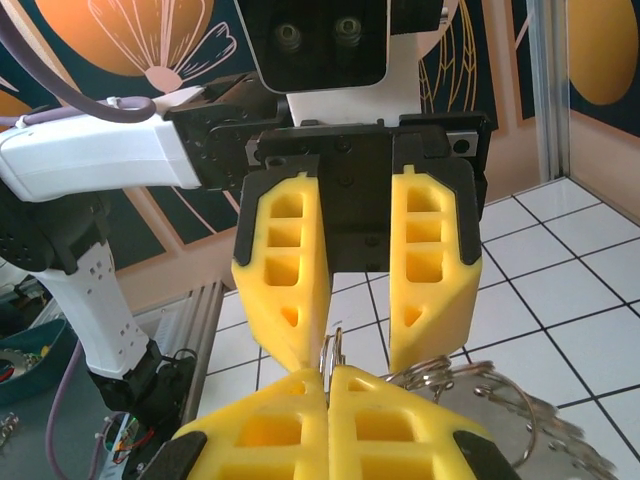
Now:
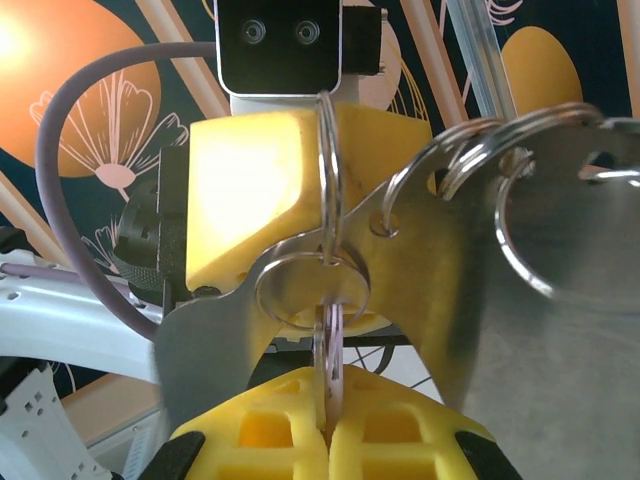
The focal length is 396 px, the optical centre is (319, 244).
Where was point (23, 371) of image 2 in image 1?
[89, 242]
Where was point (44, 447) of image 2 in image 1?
[101, 307]
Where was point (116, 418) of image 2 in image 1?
[147, 300]
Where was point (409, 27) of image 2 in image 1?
out of view
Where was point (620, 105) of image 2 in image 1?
out of view
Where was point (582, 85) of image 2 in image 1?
out of view
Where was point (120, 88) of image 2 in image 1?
out of view
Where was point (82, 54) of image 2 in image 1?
out of view
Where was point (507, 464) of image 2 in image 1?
on the gripper
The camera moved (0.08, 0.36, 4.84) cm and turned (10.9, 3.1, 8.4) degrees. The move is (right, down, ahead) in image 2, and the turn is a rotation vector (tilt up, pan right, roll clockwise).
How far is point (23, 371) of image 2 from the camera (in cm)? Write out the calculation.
Same point in image 1: (89, 242)
Lens distortion: small
Without the rotation = (89, 242) rotated by (-10.9, -3.1, -8.4) degrees = (61, 357)
Shift in x = 61 - 23 = 38 px
Pixels from centre = 61 - 319 = -258 px
Depth = (focal length × move right - pixels from centre × move ahead) / shift = (396 × 0.08 - (-258) × 4.84) / 38 = (31.68 - (-1248.72)) / 38 = 1280.4 / 38 = 33.7 cm
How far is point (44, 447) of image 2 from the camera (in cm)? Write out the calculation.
Same point in image 1: (101, 307)
Lens distortion: small
Without the rotation = (101, 307) rotated by (-10.9, -3.1, -8.4) degrees = (77, 428)
Shift in x = 77 - 44 = 33 px
Pixels from centre = 77 - 319 = -242 px
Depth = (focal length × move right - pixels from centre × move ahead) / shift = (396 × 0.08 - (-242) × 4.84) / 33 = (31.68 - (-1171.28)) / 33 = 1202.96 / 33 = 36.5 cm
